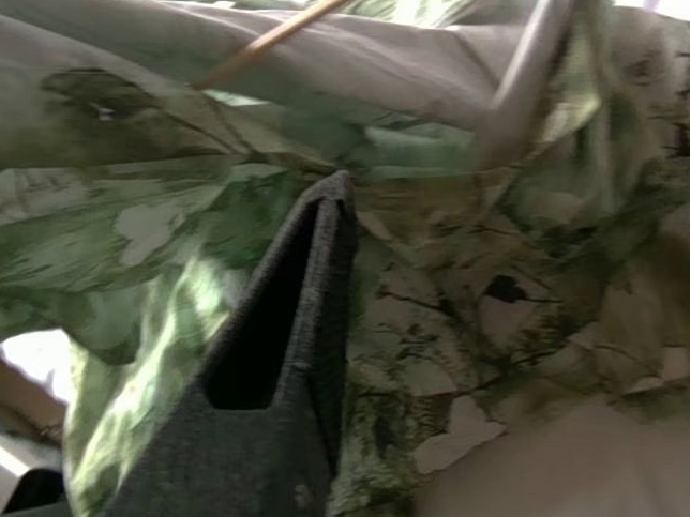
range to point (516, 287): 13.7 inches
measured depth of the shirt located at (540, 284): 13.4 inches
estimated depth of point (671, 1): 12.7 inches
point (507, 302) / the shirt located at (540, 284) distance: 0.9 inches
point (689, 352) depth value: 12.6 inches
point (640, 294) depth (from camera): 12.9 inches
distance from camera to point (593, 292): 13.2 inches
measured depth of point (624, 405): 13.7 inches
